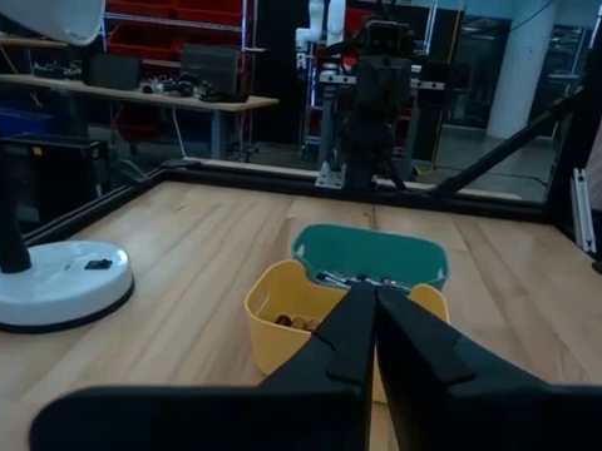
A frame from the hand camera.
which of the point at (503, 26) and the point at (489, 372) does the camera see from farther away -> point at (503, 26)
Please compare the point at (274, 157) and the point at (39, 254) and say which is nearer to the camera. -> point at (39, 254)
Out of the point at (370, 232) and the point at (212, 247), which one is the farther away? -> point at (212, 247)
For this image, determine the depth of the point at (88, 237). (in cm) -> 53.3
The point at (503, 26) from the point at (274, 157), distance in cm? -> 286.2
